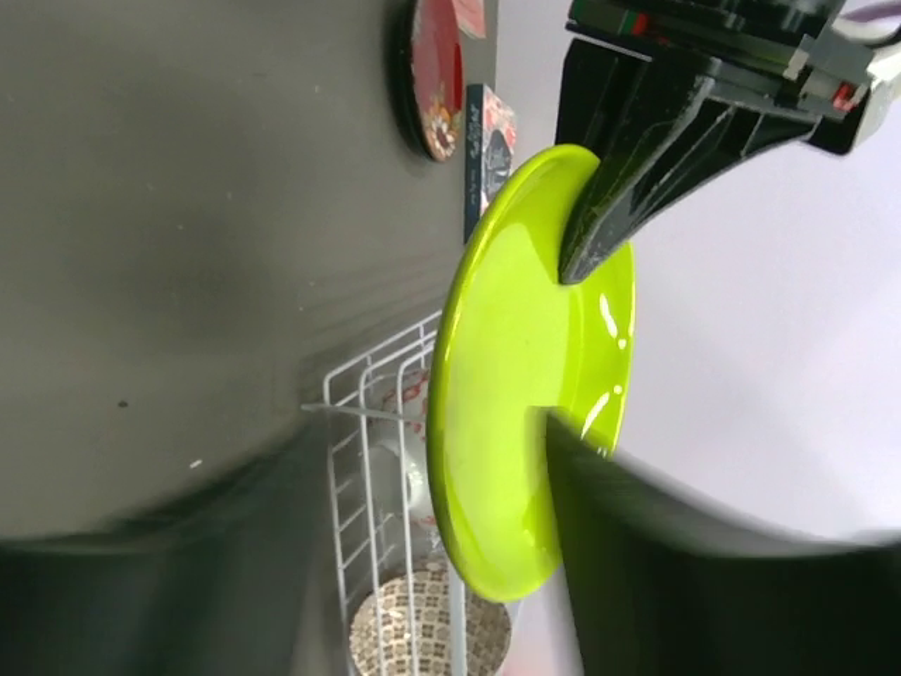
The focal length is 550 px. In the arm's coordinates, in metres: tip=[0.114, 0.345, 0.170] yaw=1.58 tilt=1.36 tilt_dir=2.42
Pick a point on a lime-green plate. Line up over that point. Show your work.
Lime-green plate: at (527, 341)
Where the gripper would land: (10, 387)
Offset right in the image ≈ 0.065 m
Offset up in the image ≈ 0.017 m
Image right, in the arm's axes = (cos(yaw), sin(yaw)) = (cos(1.58), sin(1.58)) = (-0.009, 1.000)
Image up, in the arm's axes = (-sin(yaw), cos(yaw)) = (-1.000, -0.009)
Move = offset right × image right + offset up × image up = 0.065 × (-0.009, 1.000) + 0.017 × (-1.000, -0.009) = (-0.018, 0.065) m
New position = tip + move = (0.114, 0.345) + (-0.018, 0.065) = (0.096, 0.410) m
Distance to move = √((-0.018)² + 0.065²) = 0.067 m
Lined up before moving (within 0.02 m)? 0.067 ≥ 0.02, so no
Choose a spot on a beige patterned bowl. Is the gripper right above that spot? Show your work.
Beige patterned bowl: at (486, 618)
Where the gripper would land: (10, 387)
Offset right in the image ≈ 0.232 m
Offset up in the image ≈ -0.191 m
Image right, in the arm's axes = (cos(yaw), sin(yaw)) = (cos(1.58), sin(1.58)) = (-0.009, 1.000)
Image up, in the arm's axes = (-sin(yaw), cos(yaw)) = (-1.000, -0.009)
Move = offset right × image right + offset up × image up = 0.232 × (-0.009, 1.000) + (-0.191) × (-1.000, -0.009) = (0.189, 0.234) m
New position = tip + move = (0.114, 0.345) + (0.189, 0.234) = (0.303, 0.579) m
Distance to move = √(0.189² + 0.234²) = 0.301 m
Lined up (within 0.02 m)? 0.301 ≥ 0.02, so no
